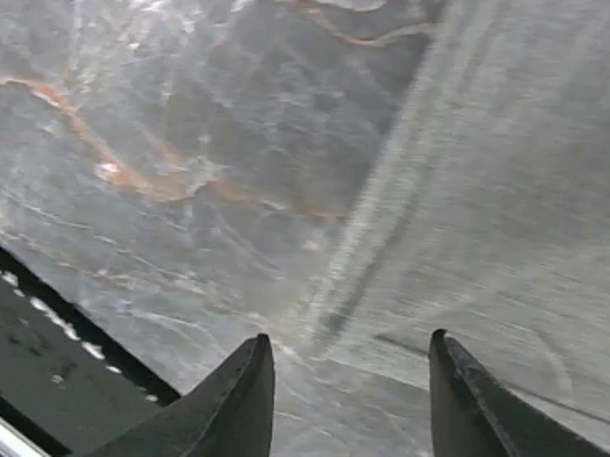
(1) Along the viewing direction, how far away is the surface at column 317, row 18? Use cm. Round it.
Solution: Roughly 18 cm from the viewpoint.
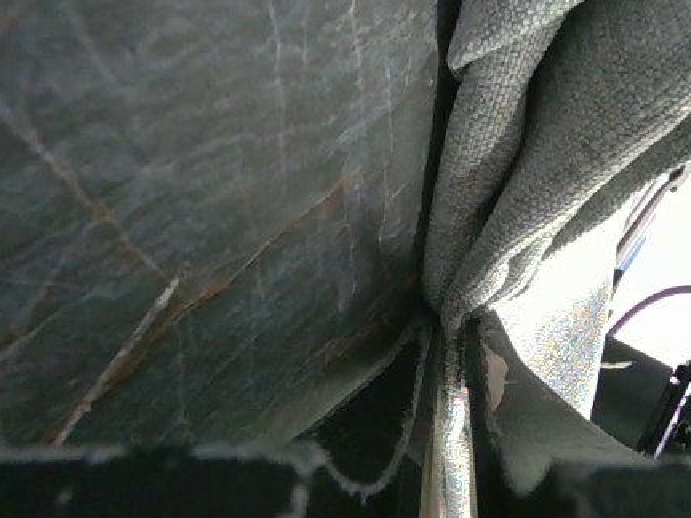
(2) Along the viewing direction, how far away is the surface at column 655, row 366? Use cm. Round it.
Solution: Roughly 40 cm from the viewpoint.
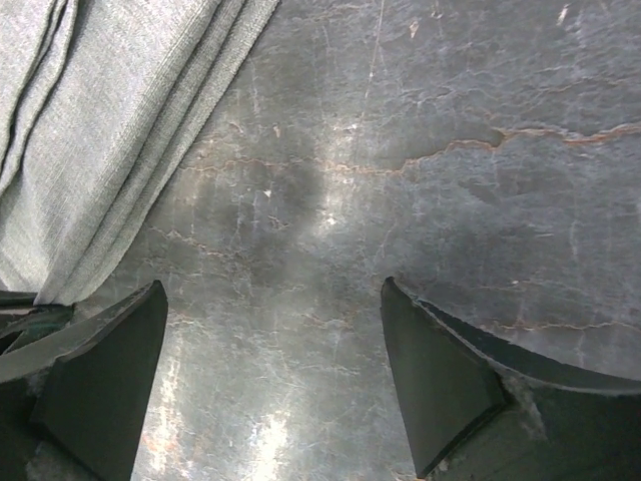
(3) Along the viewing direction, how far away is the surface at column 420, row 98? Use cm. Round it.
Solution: Roughly 14 cm from the viewpoint.
